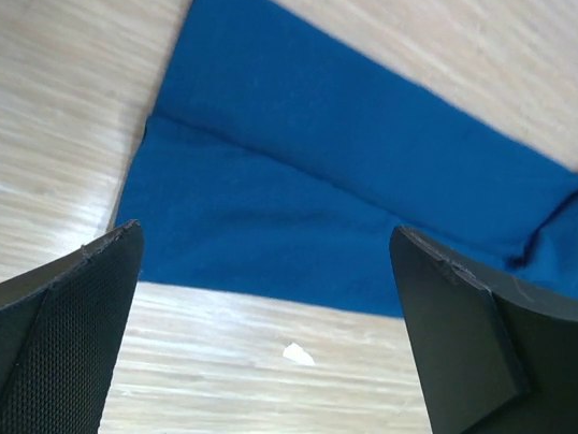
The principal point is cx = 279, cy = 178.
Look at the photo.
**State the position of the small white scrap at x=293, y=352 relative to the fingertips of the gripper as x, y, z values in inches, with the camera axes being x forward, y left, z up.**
(8.0, -0.6, -5.0)

